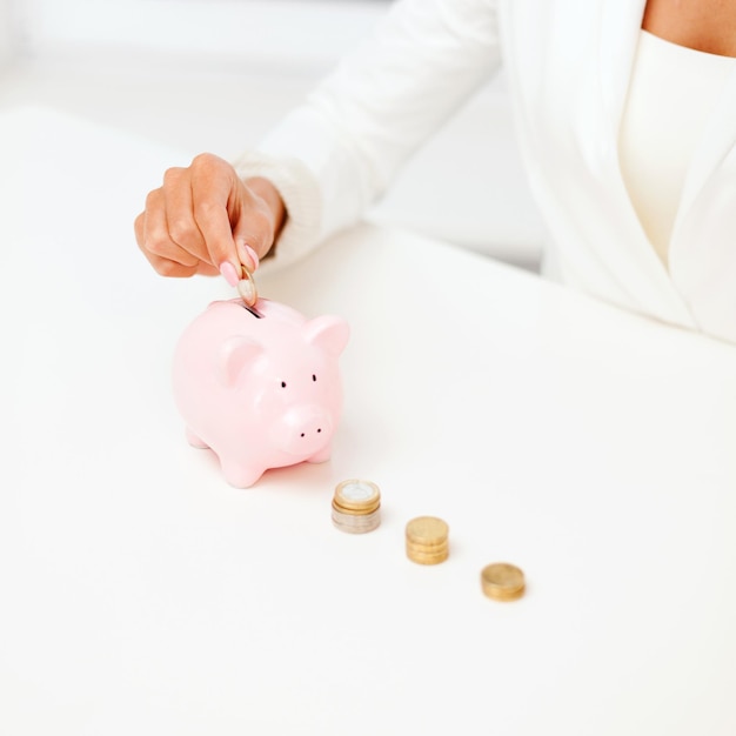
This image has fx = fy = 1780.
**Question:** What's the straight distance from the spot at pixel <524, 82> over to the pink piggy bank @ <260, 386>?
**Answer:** About 34.3 centimetres, straight-line.

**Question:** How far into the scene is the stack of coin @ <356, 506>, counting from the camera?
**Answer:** It's about 88.8 centimetres away.

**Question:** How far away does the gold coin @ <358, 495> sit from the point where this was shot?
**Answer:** Around 89.7 centimetres.

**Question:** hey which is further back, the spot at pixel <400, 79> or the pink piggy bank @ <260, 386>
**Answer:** The spot at pixel <400, 79>, it's more distant.

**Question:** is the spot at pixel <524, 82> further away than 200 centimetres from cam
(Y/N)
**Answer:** N

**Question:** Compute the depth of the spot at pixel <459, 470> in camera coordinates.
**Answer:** Roughly 94.2 centimetres from the viewpoint.

